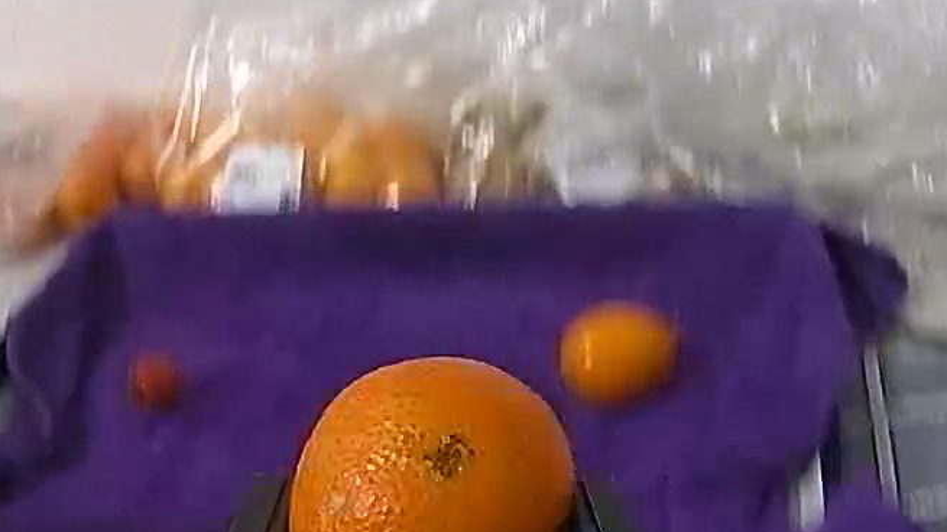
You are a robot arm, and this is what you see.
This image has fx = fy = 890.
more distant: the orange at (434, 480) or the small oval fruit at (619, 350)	small oval fruit
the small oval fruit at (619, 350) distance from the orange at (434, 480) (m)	0.204
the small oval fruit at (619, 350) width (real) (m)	0.041
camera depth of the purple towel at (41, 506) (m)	0.309
